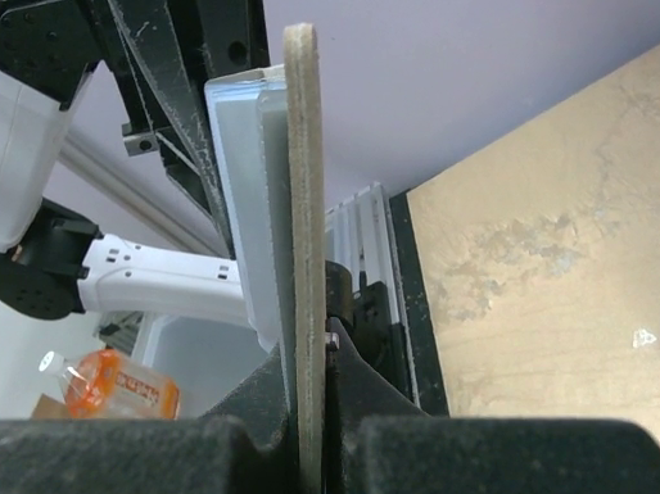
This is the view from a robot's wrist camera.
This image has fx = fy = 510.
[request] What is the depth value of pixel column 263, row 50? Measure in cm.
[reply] Roughly 24.0 cm.
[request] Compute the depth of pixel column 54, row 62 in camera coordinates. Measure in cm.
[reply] 29.4 cm, roughly.
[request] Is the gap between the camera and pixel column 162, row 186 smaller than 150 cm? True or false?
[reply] true
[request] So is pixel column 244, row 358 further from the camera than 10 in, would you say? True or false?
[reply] true
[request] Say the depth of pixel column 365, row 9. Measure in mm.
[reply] 600 mm from the camera.
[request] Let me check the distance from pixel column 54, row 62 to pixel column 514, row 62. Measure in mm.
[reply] ~538 mm
